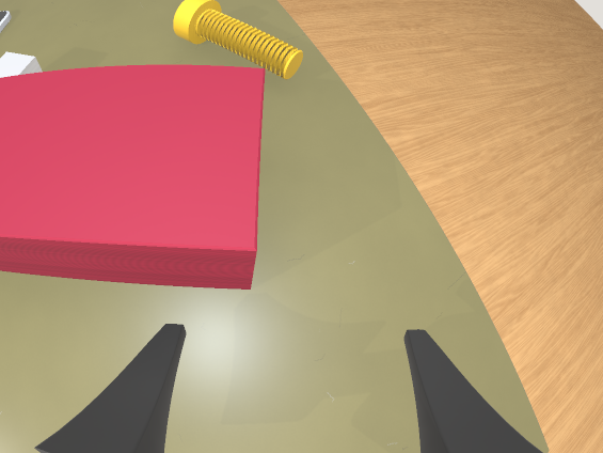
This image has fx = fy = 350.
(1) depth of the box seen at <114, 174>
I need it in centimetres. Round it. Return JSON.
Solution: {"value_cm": 10}
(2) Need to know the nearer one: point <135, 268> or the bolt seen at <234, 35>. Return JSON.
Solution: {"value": "point <135, 268>"}
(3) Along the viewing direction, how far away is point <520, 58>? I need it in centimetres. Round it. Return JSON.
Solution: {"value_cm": 152}
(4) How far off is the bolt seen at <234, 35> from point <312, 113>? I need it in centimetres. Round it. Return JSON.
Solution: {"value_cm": 7}
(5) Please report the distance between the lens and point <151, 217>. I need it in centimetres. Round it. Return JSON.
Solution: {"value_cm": 10}
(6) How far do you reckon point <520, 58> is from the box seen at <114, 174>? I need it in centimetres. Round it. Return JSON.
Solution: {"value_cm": 209}
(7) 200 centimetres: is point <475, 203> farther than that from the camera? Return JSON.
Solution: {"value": false}
